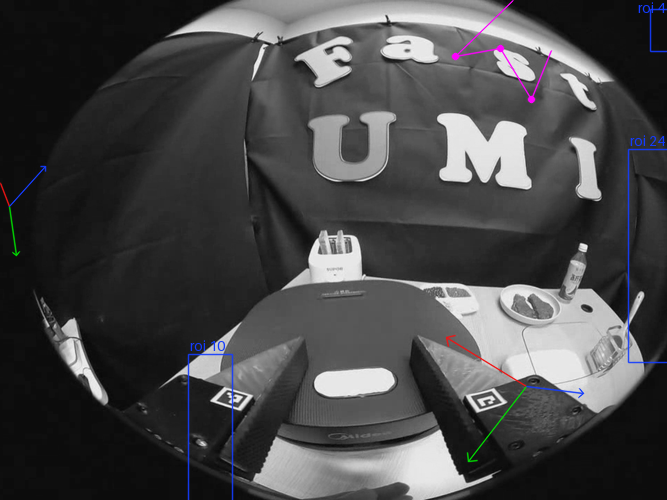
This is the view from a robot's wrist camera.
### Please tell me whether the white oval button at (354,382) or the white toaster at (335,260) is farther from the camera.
white toaster

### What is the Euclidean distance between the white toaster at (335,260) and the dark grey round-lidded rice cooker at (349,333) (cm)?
30.3

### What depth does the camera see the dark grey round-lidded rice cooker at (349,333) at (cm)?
17.7

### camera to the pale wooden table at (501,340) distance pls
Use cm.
33.0

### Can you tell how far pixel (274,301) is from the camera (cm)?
25.5

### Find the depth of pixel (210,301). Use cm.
76.8

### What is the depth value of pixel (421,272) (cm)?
75.2

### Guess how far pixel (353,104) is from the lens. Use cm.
64.6

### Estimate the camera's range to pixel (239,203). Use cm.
80.9

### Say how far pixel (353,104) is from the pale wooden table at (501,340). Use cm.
93.8

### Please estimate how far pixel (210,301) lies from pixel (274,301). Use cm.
68.8

